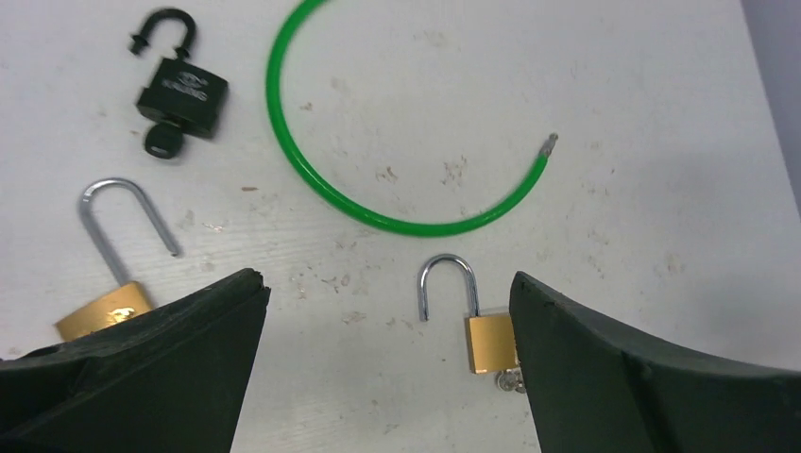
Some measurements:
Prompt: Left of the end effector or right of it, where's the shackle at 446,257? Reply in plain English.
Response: That's right.

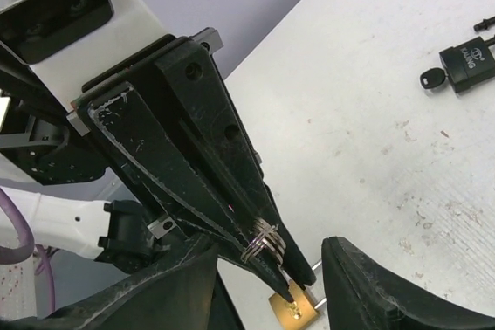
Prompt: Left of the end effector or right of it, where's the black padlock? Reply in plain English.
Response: That's right.

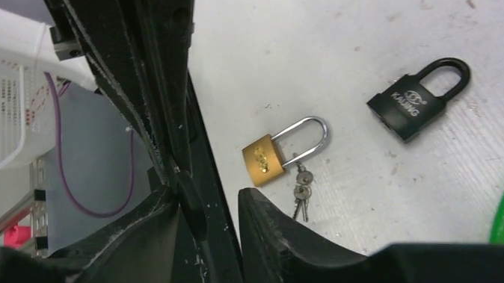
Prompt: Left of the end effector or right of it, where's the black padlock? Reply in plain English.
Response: That's right.

